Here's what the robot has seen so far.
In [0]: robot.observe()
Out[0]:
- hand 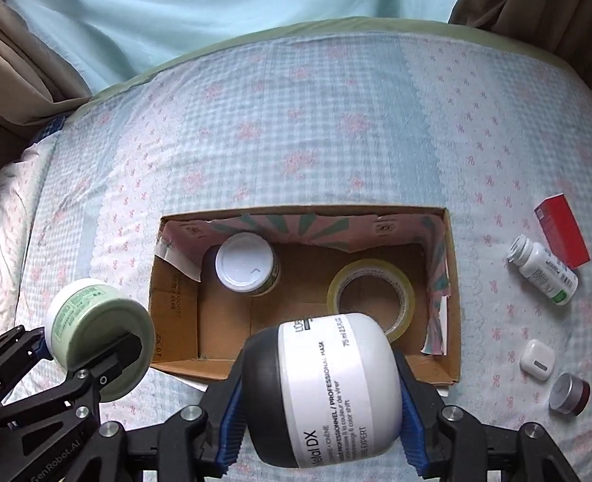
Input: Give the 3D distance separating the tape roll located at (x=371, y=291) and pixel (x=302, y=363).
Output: 10.6 in
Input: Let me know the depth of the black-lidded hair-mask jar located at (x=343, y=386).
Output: 2.7 in
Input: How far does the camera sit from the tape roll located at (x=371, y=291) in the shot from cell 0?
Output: 12.9 in
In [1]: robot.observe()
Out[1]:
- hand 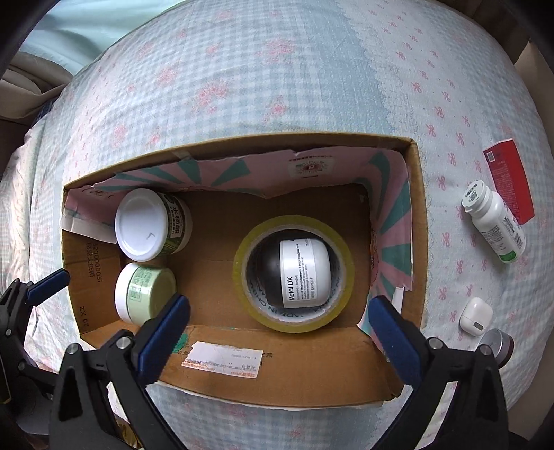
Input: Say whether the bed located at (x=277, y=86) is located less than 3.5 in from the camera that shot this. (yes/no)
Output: No
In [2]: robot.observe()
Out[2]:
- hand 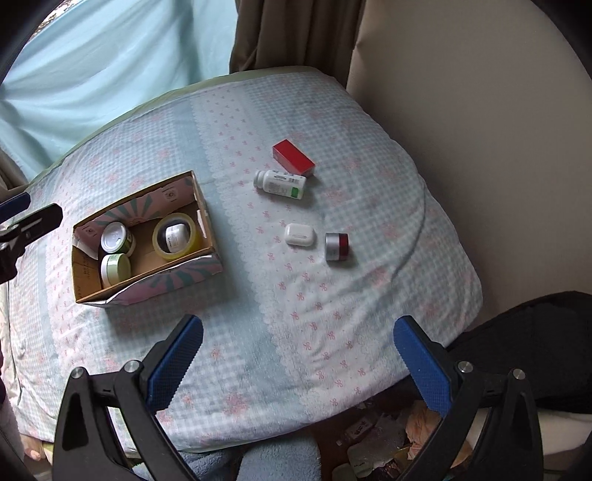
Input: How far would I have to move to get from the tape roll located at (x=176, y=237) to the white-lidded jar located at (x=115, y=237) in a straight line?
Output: 6.0 in
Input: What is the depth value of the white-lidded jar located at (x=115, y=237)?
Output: 13.8 in
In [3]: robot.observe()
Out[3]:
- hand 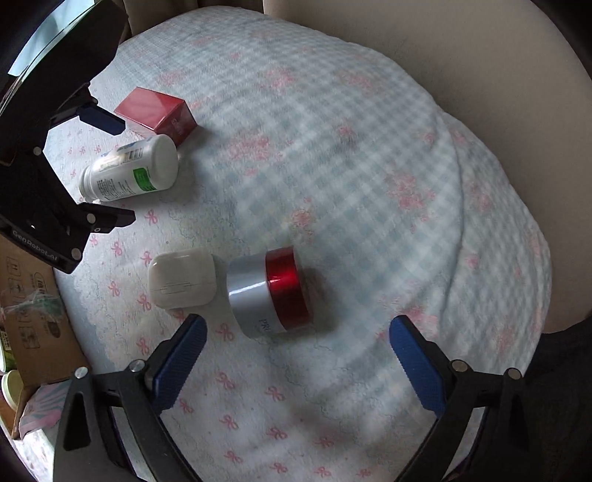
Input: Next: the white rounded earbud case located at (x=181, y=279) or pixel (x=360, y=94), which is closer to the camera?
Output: The white rounded earbud case located at (x=181, y=279)
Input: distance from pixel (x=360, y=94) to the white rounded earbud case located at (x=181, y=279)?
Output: 10.1 in
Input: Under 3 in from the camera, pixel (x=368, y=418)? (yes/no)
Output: No
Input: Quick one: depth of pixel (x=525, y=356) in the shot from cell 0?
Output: 9.9 in
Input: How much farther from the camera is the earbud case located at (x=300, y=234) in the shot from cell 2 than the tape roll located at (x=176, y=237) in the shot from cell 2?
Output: 2.6 in
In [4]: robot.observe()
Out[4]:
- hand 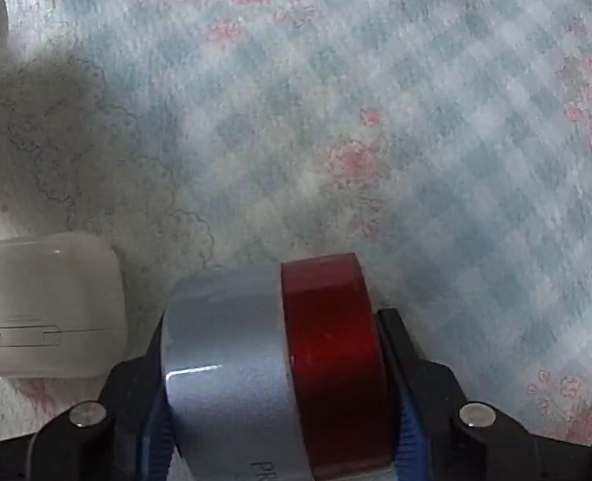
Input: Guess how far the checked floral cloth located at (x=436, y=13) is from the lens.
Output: 5.7 in
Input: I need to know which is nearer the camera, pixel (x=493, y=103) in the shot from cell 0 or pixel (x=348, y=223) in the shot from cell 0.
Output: Pixel (x=348, y=223) in the shot from cell 0
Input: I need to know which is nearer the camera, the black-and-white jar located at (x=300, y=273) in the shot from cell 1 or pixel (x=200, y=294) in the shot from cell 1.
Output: The black-and-white jar located at (x=300, y=273) in the shot from cell 1
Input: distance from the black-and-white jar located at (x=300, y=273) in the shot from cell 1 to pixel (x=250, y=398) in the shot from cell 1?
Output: 3.8 in
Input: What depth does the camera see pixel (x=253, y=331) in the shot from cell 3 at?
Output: 4.8 in
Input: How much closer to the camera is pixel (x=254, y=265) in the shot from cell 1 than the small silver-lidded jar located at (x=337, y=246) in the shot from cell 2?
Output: 9.2 in
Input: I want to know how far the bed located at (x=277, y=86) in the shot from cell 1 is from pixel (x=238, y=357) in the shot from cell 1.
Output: 10.5 in
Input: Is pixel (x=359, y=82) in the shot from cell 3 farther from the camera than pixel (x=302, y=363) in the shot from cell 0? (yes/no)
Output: Yes
